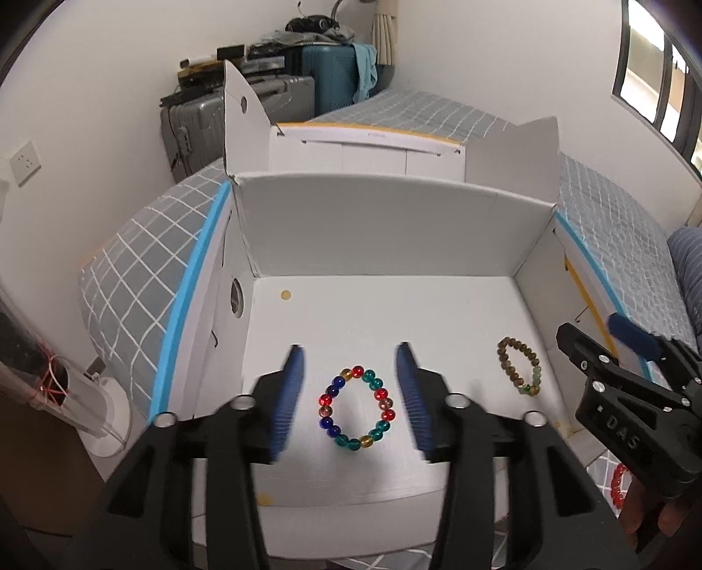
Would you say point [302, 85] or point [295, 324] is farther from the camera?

Point [302, 85]

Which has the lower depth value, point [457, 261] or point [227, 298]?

Point [227, 298]

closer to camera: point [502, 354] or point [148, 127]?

Point [502, 354]

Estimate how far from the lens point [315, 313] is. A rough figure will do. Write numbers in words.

Ten inches

